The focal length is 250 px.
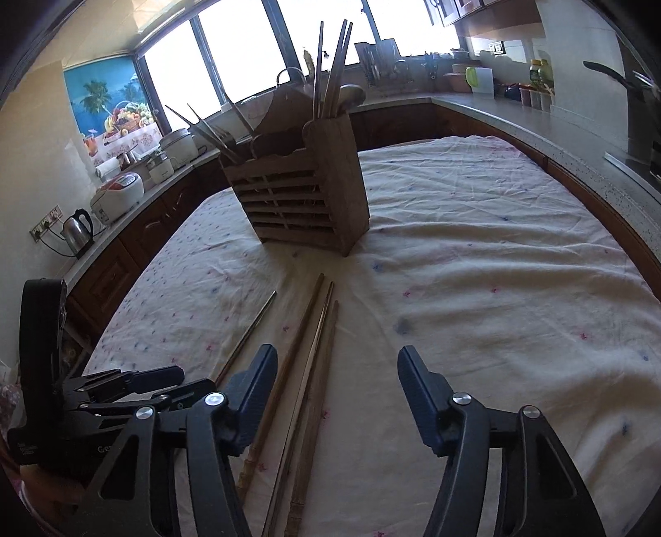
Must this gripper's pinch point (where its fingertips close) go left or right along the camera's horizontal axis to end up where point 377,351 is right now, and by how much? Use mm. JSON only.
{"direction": "right", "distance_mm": 28}

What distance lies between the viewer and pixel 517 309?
0.159 m

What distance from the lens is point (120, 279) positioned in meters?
0.817

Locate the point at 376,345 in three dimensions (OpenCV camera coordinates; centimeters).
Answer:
(2.9, 4.4, 17.8)

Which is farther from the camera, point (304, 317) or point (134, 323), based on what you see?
point (134, 323)

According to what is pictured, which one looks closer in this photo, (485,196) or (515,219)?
(515,219)

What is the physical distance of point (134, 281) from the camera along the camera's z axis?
0.897m

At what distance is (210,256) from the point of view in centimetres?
35.0

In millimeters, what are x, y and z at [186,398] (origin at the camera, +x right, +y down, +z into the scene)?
(-104, 80, 142)

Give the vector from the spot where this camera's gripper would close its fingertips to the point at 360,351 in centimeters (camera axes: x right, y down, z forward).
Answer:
(1.6, 1.2, 4.8)

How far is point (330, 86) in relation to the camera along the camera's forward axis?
180 millimetres

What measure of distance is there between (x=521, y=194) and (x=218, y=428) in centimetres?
38.6

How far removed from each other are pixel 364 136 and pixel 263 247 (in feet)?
3.601

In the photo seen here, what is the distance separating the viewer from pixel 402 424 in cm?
13.2

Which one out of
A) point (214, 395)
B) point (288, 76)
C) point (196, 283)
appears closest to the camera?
point (214, 395)

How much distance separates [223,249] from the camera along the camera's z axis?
1.162ft

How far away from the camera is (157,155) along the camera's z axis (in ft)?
3.908

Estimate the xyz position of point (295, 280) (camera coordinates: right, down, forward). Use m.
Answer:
(-0.040, -0.003, 0.254)

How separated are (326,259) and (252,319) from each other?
98 mm

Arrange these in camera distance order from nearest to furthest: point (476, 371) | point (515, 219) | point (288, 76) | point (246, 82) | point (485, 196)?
point (476, 371), point (515, 219), point (485, 196), point (288, 76), point (246, 82)

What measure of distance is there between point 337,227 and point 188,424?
0.693 feet

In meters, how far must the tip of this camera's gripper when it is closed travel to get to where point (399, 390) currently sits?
0.054

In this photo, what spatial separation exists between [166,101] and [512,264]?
2.731 m

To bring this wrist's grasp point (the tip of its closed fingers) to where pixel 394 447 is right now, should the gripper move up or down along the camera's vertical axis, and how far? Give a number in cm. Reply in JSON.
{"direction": "down", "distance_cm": 5.8}

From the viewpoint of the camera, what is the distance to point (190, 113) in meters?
1.614

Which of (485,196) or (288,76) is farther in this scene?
(288,76)

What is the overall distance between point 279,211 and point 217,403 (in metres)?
0.232
